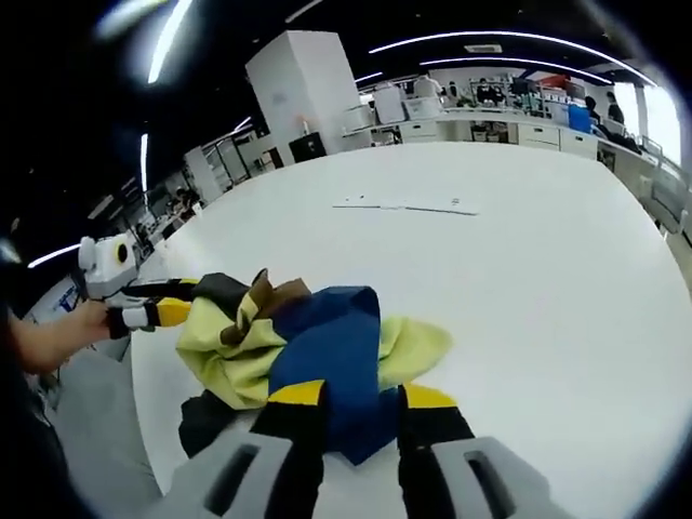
<question>Work out how far the spot at pixel (294, 123) is from the table located at (541, 281). I need it in cm. Answer in a sentence.</question>
<answer>A straight line from the spot at pixel (294, 123) to the table located at (541, 281) would be 305.1 centimetres long.</answer>
<question>how about the strip located at (406, 208), is it farther than 60 centimetres from the camera
(Y/N)</question>
<answer>N</answer>
<question>What's the range from the camera to the table located at (541, 281), in cm? Answer in a sentence.</question>
<answer>From where the picture was taken, the table located at (541, 281) is about 18.6 centimetres away.</answer>
<question>What's the depth to the spot at pixel (319, 154), in cm? Answer in a sentence.</question>
<answer>The range from the camera to the spot at pixel (319, 154) is 239.6 centimetres.</answer>
<question>Estimate the distance from the camera to the spot at pixel (430, 204). I need it in cm. Answer in a sentence.</question>
<answer>The distance from the camera to the spot at pixel (430, 204) comes out to 36.1 centimetres.</answer>
